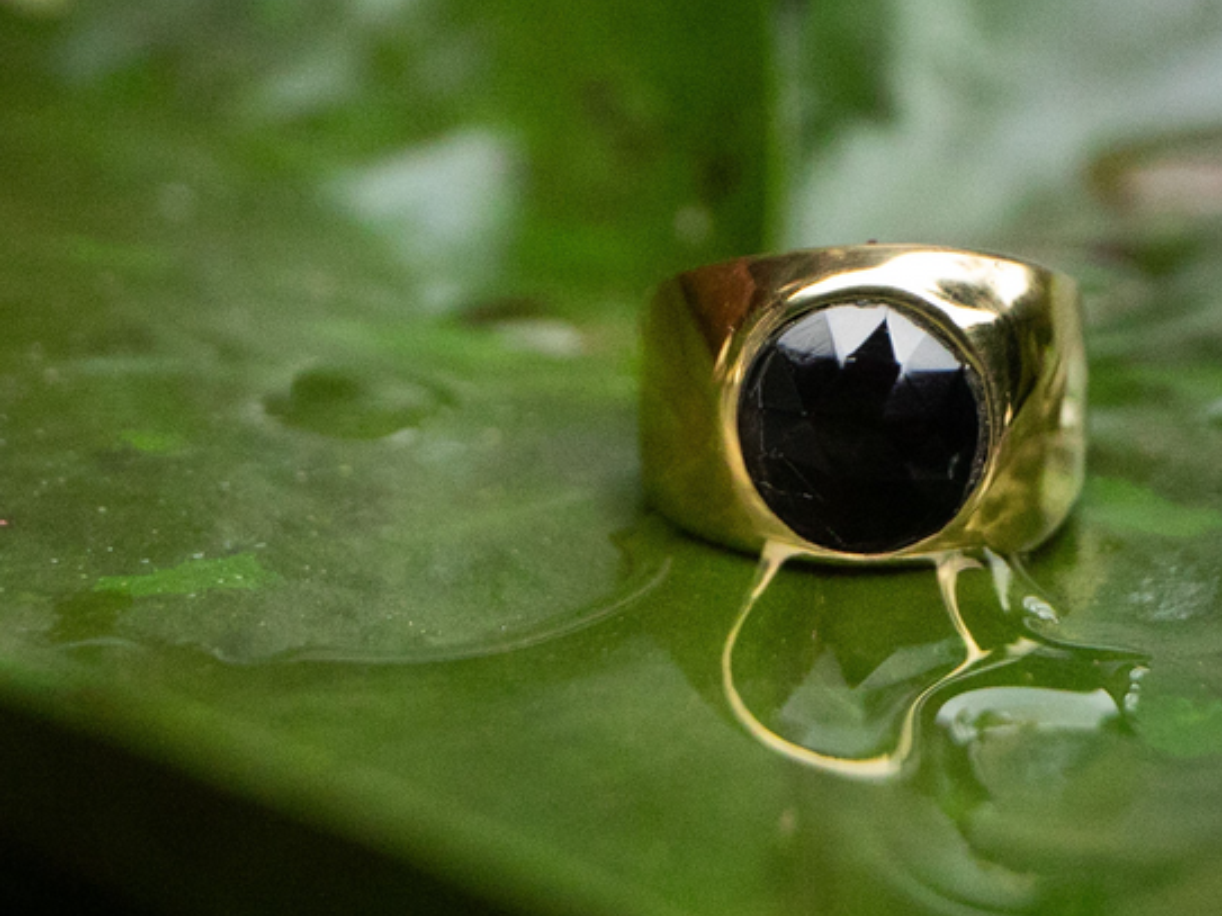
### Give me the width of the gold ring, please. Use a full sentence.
The gold ring is roughly 2.2 centimeters across.

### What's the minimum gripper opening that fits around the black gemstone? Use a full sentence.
The black gemstone measures 1.2 centimeters across.

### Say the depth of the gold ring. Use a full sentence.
The camera sees the gold ring at a depth of 11.7 centimeters.

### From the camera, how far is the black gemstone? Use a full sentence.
The distance between the lens and the black gemstone is 11.7 centimeters.

